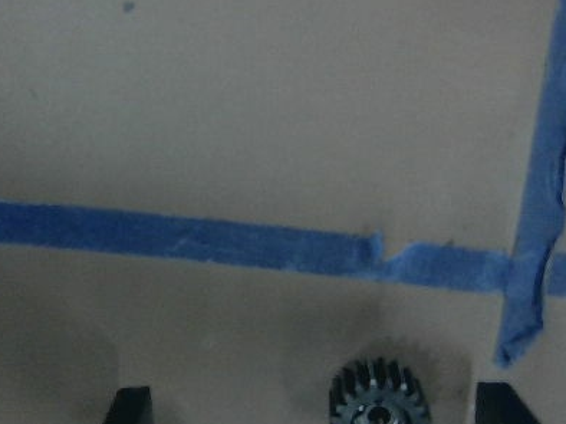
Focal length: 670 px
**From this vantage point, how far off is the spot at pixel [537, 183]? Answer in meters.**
0.15 meters

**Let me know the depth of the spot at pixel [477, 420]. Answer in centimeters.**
15 centimeters

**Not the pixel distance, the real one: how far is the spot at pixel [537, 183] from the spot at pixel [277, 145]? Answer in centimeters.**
6 centimeters

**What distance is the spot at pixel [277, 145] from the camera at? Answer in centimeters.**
14 centimeters

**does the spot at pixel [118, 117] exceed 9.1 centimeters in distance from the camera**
yes

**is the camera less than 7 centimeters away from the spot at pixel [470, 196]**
no

